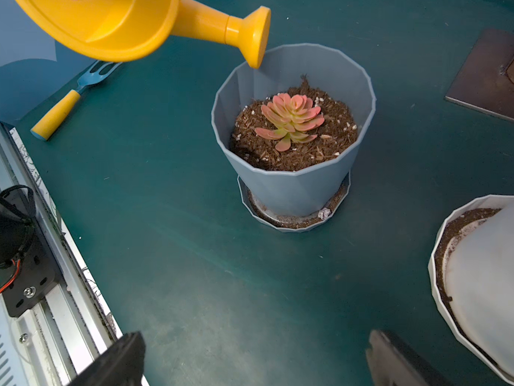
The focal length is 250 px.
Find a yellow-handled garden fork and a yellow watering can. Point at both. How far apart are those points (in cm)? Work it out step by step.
Yellow-handled garden fork: pixel (65, 104), depth ≈ 46.5 cm
Yellow watering can: pixel (111, 27), depth ≈ 15.8 cm
Gap across the image ≈ 26.8 cm
Depth gap = 46.5 - 15.8 = 30.7 cm
Total distance = sqrt(gap across the image^2 + depth gap^2) = sqrt(26.8^2 + 30.7^2) = 40.8 cm
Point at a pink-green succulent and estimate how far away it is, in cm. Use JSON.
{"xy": [290, 117], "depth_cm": 24.4}
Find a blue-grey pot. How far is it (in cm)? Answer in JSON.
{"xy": [292, 182], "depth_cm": 20.2}
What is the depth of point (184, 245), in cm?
32.3
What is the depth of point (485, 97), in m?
0.33
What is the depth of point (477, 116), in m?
0.32
